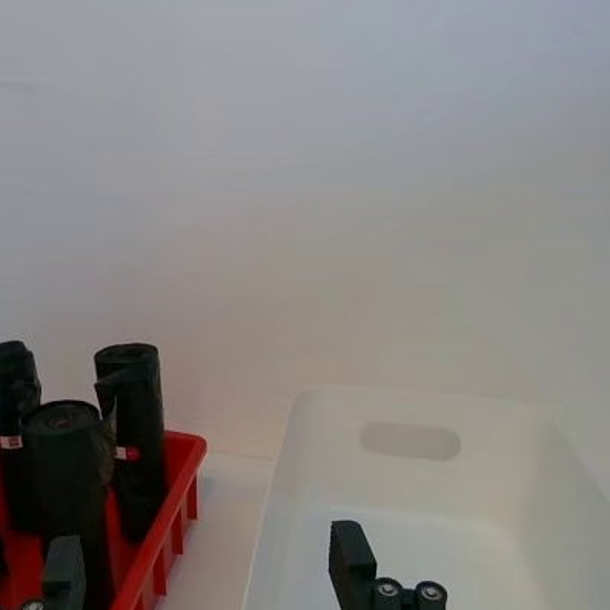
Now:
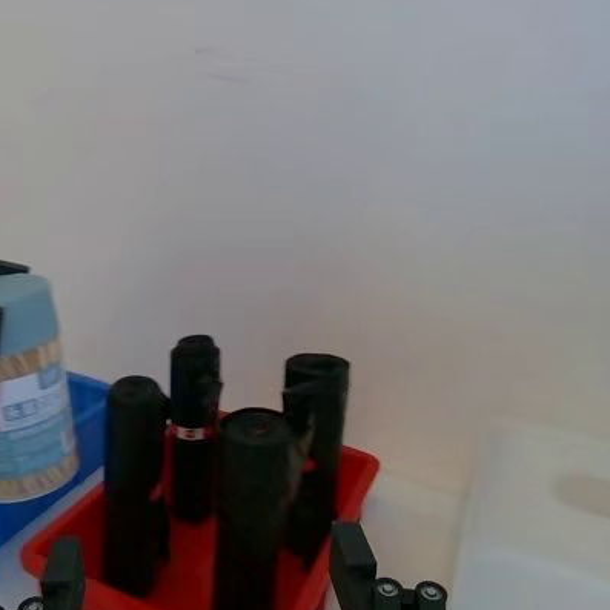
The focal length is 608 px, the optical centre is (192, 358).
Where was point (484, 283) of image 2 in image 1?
[276, 262]
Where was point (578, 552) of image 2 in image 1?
[386, 492]
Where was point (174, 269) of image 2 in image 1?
out of view
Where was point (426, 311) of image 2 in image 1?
[231, 294]
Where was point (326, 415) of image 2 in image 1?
[140, 402]
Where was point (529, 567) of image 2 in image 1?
[349, 514]
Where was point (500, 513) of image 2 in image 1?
[318, 470]
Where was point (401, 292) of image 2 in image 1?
[207, 279]
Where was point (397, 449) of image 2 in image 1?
[227, 429]
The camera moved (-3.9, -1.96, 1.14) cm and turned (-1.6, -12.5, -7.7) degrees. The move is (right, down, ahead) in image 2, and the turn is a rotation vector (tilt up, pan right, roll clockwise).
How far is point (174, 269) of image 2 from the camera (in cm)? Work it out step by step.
Match in image 1: out of view, so can't triangulate
Depth by eye ≈ 64.4 cm
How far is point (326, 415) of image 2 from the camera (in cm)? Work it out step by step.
Match in image 1: (140, 402)
Lens distortion: small
Corrected for the turn = (140, 402) rotated by (1.6, 12.5, 7.7) degrees = (269, 387)
Shift in x = 269 - 326 = -57 px
Pixels from centre = 269 - 192 = 77 px
Depth = (focal length · move right - pixels from centre · move ahead) / shift = (608 · (-3.9) - 77 · 1.14) / (-57) = (-2371.2 - 87.78) / (-57) = -2458.98 / (-57) = 43.1 cm
